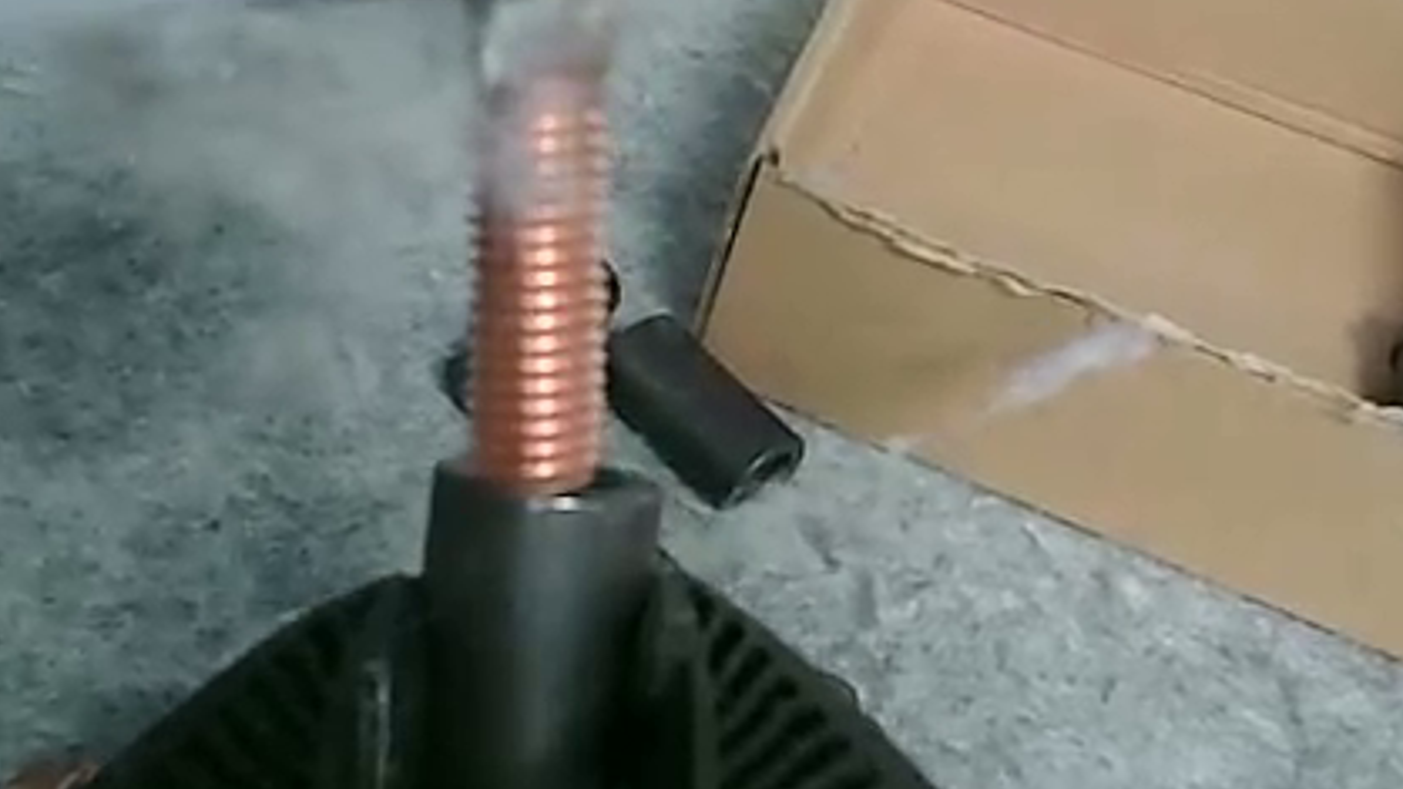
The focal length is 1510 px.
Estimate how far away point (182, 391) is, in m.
0.25
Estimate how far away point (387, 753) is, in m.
0.12
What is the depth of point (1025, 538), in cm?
26.1
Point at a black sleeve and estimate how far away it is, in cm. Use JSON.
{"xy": [508, 696], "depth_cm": 12.2}
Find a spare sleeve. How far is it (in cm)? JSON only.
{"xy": [696, 407], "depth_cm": 24.9}
